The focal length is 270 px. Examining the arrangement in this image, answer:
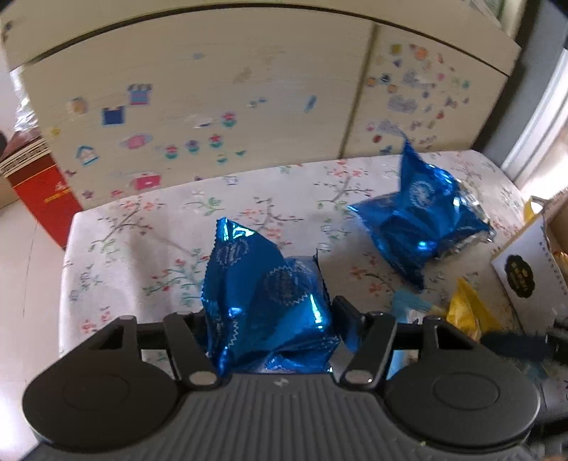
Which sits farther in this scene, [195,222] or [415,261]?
[195,222]

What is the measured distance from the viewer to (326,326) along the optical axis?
10.2 centimetres

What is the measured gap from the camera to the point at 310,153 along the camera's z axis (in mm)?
246

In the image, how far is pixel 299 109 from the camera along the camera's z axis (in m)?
0.201

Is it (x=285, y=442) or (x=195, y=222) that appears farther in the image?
(x=195, y=222)

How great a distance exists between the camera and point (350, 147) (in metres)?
0.259

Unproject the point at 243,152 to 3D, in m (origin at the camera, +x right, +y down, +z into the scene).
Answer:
(-0.032, -0.075, 0.220)

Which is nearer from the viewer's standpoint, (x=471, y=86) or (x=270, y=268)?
(x=270, y=268)

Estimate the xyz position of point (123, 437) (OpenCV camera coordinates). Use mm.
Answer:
(-33, 42, 36)

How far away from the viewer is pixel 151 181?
20.9 centimetres

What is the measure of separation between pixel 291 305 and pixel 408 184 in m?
0.115

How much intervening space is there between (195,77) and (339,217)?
156 millimetres

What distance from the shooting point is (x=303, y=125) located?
0.217m

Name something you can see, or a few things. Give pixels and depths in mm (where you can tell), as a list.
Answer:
- black label [525, 273]
- blue foil packet [262, 294]: 101 mm
- cream cabinet [213, 88]: 162 mm

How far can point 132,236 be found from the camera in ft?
0.609

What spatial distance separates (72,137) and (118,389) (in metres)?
0.188

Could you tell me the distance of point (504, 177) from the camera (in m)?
0.292

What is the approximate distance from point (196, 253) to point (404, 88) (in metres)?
0.243
